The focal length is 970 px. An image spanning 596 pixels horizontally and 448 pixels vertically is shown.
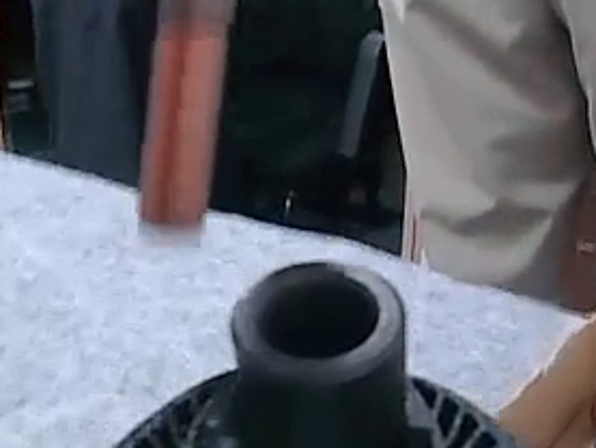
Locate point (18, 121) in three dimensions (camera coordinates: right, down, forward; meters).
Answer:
(-0.651, -0.238, 2.396)

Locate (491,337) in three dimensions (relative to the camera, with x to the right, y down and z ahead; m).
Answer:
(0.092, 0.054, 0.455)

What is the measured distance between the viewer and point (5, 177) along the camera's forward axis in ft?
2.22

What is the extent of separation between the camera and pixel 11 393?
1.372ft

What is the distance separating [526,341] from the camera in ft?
1.48

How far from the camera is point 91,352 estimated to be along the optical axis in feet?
1.47

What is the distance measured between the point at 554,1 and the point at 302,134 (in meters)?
1.25

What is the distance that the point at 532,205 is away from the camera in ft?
2.38

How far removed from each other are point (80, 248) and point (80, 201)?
0.256ft

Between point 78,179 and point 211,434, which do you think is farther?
point 78,179

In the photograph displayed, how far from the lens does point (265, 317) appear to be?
0.11 metres

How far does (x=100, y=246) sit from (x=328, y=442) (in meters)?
0.46

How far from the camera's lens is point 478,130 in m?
0.71

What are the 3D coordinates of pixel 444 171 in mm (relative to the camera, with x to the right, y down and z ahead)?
(112, -41, 740)

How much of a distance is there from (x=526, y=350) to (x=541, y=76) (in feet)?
0.97

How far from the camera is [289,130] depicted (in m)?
1.89

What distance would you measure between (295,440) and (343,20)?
67.46 inches

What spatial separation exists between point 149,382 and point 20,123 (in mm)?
2076

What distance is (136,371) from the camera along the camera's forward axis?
43.1 cm
